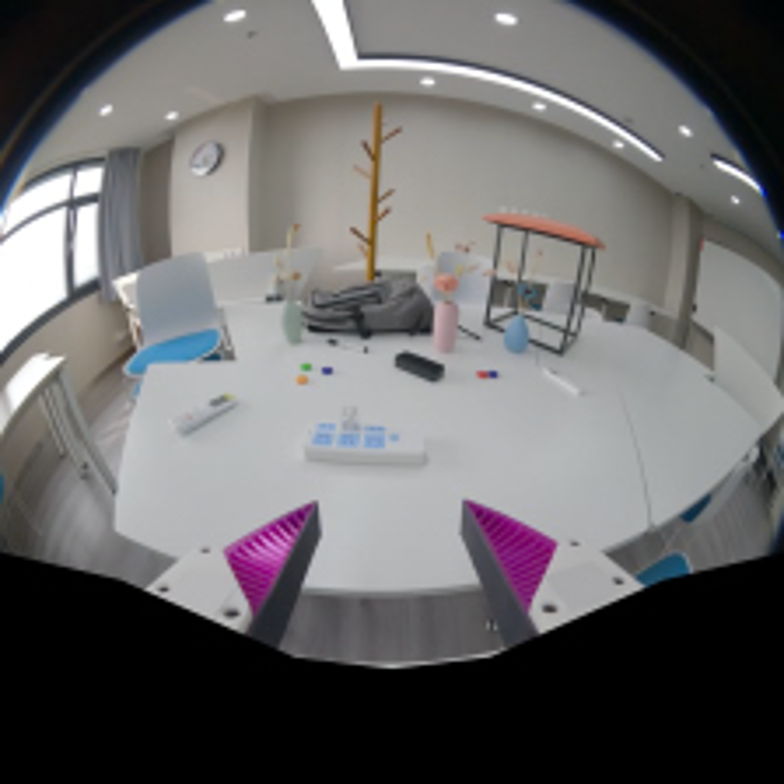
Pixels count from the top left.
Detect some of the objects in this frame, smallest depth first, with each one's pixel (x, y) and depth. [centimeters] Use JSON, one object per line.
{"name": "white power strip", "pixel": [327, 442], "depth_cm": 52.0}
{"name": "white remote control", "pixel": [187, 421], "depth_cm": 53.8}
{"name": "black rectangular case", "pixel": [418, 365], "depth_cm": 79.5}
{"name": "pink vase", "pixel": [446, 316], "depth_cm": 89.3}
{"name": "green vase", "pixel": [292, 313], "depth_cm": 90.8}
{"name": "blue vase", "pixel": [516, 337], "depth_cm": 95.8}
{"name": "gray backpack", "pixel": [383, 306], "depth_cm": 100.6}
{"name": "white chair", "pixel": [176, 309], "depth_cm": 113.7}
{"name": "wooden coat rack", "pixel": [369, 243], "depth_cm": 144.1}
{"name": "white chair", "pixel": [558, 299], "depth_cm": 245.6}
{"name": "white chair", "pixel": [638, 313], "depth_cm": 255.4}

